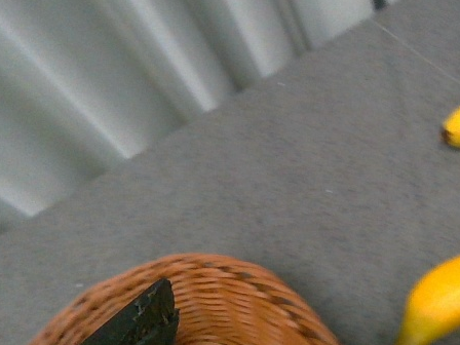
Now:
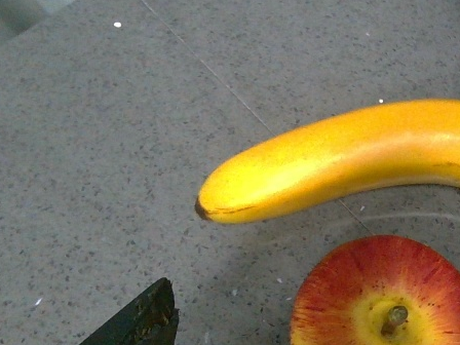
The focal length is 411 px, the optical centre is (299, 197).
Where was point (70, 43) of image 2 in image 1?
[339, 56]
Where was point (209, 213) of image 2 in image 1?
[452, 134]
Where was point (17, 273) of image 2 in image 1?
[316, 174]
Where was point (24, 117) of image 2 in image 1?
[312, 96]
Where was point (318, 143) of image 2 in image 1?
out of view
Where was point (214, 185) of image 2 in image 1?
[456, 116]
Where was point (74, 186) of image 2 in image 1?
[348, 131]
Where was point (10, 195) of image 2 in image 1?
[308, 136]
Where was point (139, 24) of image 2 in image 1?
[386, 44]
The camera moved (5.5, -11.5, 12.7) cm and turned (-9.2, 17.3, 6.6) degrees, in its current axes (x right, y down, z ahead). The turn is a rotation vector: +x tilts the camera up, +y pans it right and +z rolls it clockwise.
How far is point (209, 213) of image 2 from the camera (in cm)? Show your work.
Match in image 1: (452, 134)
Lens distortion: small
With the camera's turn undone = (452, 134) rotated by (9.2, -17.3, -6.6) degrees = (313, 60)
Disparity in y = 60 − 213 = -153 px
Pixels from centre = 60 − 197 = -137 px
Depth = (focal length × move down − pixels from centre × move ahead) / disparity = (411 × (-11.5) − (-137) × 12.7) / (-153) = (-4726.5 − (-1739.9)) / (-153) = -2986.6 / (-153) = 19.5 cm
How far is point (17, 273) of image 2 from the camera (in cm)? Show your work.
Match in image 1: (316, 174)
Lens distortion: small
With the camera's turn undone = (316, 174) rotated by (9.2, -17.3, -6.6) degrees = (181, 110)
Disparity in x = 181 − 17 = 164 px
Pixels from centre = 181 − 299 = -118 px
Depth = (focal length × move right − pixels from centre × move ahead) / disparity = (411 × 5.5 − (-118) × 12.7) / 164 = (2260.5 − (-1498.6)) / 164 = 3759.1 / 164 = 22.9 cm
